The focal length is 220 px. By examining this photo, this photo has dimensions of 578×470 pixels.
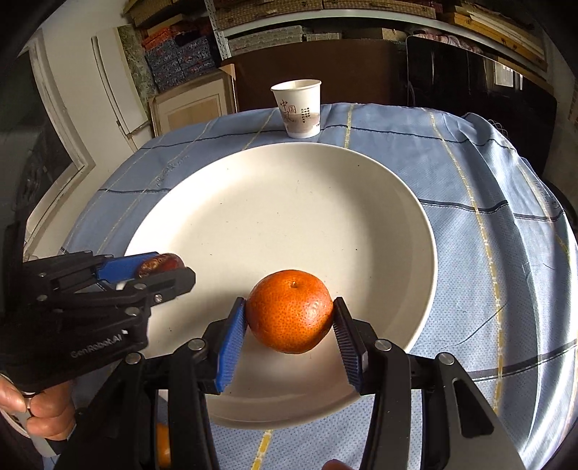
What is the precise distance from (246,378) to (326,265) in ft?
0.32

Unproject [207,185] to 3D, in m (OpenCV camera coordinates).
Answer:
(-0.092, -0.067, 0.228)

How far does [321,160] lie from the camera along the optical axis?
217 millimetres

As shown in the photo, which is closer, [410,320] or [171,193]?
[410,320]

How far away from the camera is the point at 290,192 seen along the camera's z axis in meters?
0.22

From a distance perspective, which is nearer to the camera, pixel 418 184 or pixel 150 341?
pixel 150 341

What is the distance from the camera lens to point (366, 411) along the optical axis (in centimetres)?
10.2

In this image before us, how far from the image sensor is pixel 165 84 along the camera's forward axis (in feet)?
3.39

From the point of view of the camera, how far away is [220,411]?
87 millimetres

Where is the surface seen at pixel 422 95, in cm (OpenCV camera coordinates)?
(59.3, -68.2, 70.0)

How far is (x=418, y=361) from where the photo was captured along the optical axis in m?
0.07

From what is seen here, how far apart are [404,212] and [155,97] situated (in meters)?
1.64

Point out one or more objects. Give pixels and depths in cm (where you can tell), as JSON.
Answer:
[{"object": "mangosteen", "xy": [158, 263], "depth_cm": 14.1}, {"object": "orange fruit", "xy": [163, 444]}, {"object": "orange mandarin", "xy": [290, 314], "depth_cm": 10.0}]

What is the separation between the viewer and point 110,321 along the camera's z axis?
6.8cm

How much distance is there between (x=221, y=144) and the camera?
35.2 cm

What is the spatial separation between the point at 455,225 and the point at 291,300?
0.577ft

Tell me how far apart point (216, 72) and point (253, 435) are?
4.495 feet

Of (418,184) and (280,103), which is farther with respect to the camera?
(280,103)
